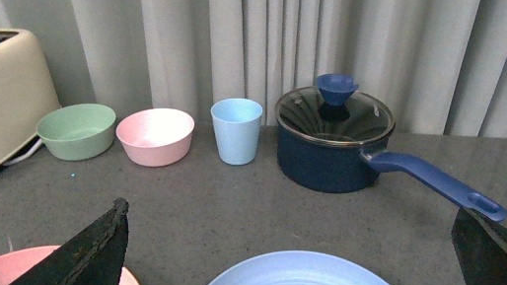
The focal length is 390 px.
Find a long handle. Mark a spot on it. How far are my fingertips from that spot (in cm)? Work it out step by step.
Where the fingertips would meet: at (285, 218), depth ≈ 10.0 cm
Long handle: at (437, 179), depth ≈ 41.7 cm
Ahead = object depth - fingertip depth = 41.7 - 10.0 = 31.7 cm
Right of the fingertips ≈ 18.7 cm
Down from the fingertips ≈ 3.1 cm
Straight-line distance = √(ahead² + right² + down²) = √(31.7² + 18.7² + 3.1²) = 36.9 cm
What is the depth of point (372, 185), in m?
0.562
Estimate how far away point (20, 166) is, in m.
0.591
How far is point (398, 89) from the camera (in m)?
0.683
